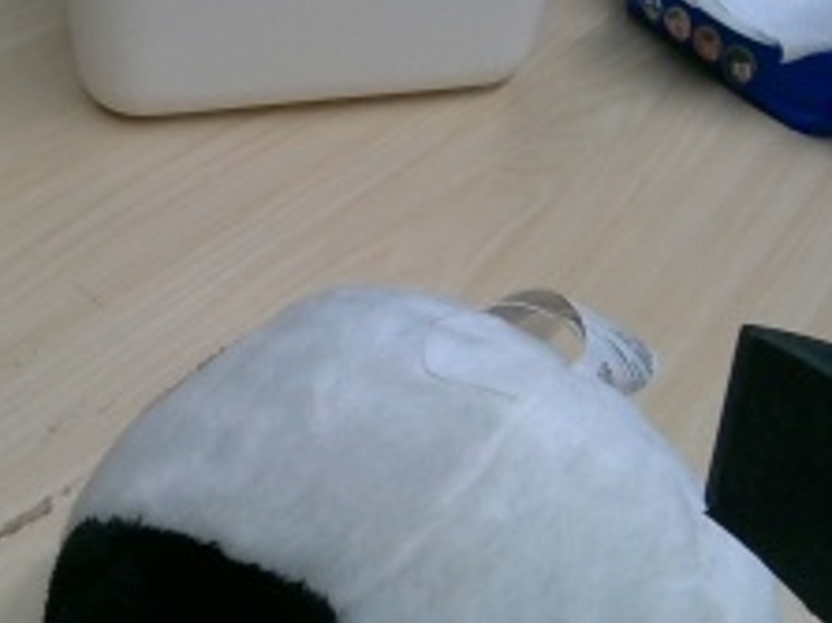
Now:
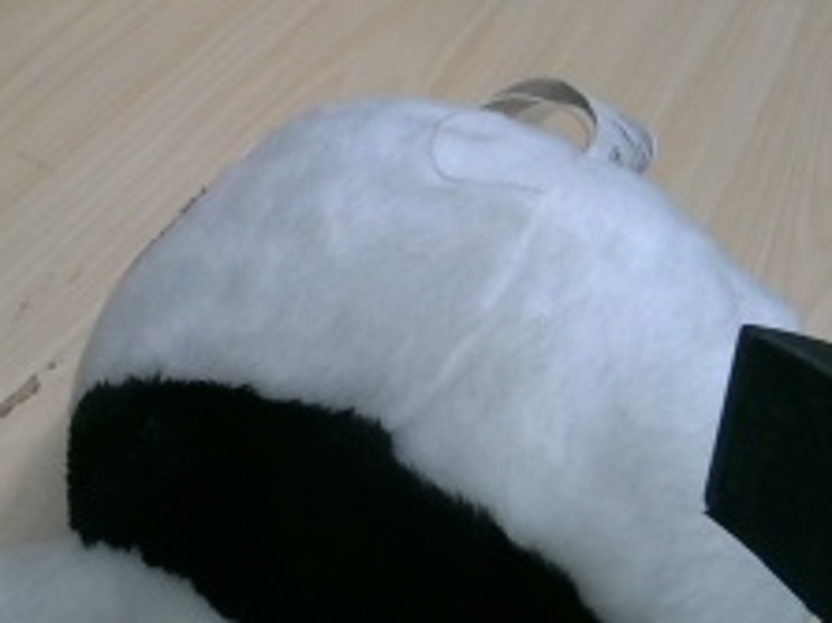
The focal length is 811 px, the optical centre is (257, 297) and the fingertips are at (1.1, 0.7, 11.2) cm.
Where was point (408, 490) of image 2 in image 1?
out of view
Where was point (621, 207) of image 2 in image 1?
[593, 423]
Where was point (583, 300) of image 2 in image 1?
[539, 509]
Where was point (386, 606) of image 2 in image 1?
out of view
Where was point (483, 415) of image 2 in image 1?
[425, 608]
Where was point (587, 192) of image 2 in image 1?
[562, 404]
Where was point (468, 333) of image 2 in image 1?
[423, 525]
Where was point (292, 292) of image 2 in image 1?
[271, 461]
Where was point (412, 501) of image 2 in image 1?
out of view
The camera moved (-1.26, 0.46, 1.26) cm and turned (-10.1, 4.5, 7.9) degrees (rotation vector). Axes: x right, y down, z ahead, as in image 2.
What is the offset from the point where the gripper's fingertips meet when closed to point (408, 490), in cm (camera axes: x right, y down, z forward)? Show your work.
Same point in image 1: out of view, so can't triangulate
Estimated depth ≈ 12.0 cm
Right of the camera = (x - centre x) * depth / focal length = (408 - 257) * 12.0 / 811 = 2.2 cm
Down from the camera = (y - centre y) * depth / focal length = (490 - 297) * 12.0 / 811 = 2.9 cm
Offset = (right, down, depth) - fingertips = (2.2, 2.9, 12.0) - (1.1, 0.7, 11.2) = (1.1, 2.2, 0.8) cm
Between the fingers? no
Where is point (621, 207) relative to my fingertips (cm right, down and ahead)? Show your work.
Same point in image 1: (593, 423)
Lens distortion: small
With the camera's turn undone = (593, 423) rotated by (10.1, -4.5, -7.9) degrees = (522, 237)
Disparity in x = 522 - 621 = -99 px
Pixels from centre = 522 - 257 = 265 px
Depth = (focal length * move right - pixels from centre * move ahead) / disparity = (811 * (-1.26) - 265 * 1.26) / (-99) = (-1021.86 - 333.9) / (-99) = -1355.76 / (-99) = 13.7 cm
Right of the camera = (x - centre x) * depth / focal length = (621 - 257) * 13.7 / 811 = 6.1 cm
Down from the camera = (y - centre y) * depth / focal length = (207 - 297) * 13.7 / 811 = -1.5 cm
Offset = (right, down, depth) - fingertips = (6.1, -1.5, 13.7) - (1.1, 0.7, 11.2) = (5.0, -2.2, 2.5) cm
Between the fingers? no
